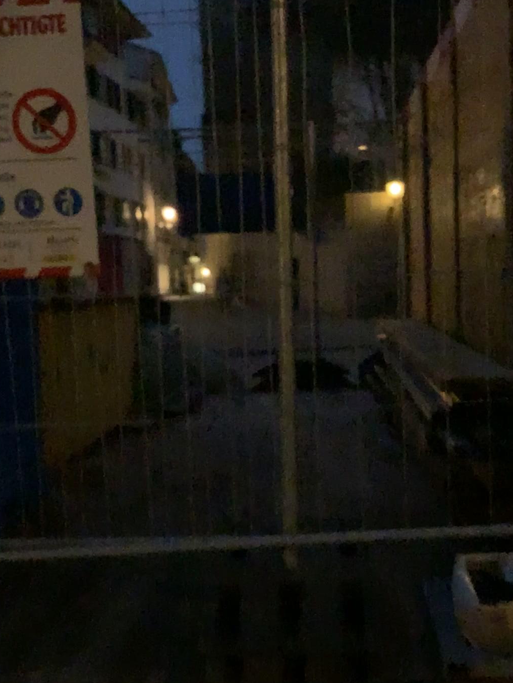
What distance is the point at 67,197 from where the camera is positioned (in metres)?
1.85

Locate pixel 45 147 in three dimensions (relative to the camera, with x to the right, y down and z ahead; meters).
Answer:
(-0.47, -0.43, 1.83)

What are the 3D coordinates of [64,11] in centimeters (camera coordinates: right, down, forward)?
(-42, -73, 180)

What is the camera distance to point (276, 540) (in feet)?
6.22

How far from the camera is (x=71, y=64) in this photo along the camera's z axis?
1821mm

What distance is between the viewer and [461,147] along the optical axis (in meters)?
4.11

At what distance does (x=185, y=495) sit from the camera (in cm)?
336

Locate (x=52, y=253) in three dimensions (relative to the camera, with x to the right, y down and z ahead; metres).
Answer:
(-0.47, -0.20, 1.87)

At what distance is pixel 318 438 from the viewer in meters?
4.15

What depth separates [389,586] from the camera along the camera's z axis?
2295 mm

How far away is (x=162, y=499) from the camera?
3.35 meters

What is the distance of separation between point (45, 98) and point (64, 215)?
0.26 metres

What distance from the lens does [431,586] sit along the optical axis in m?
2.12
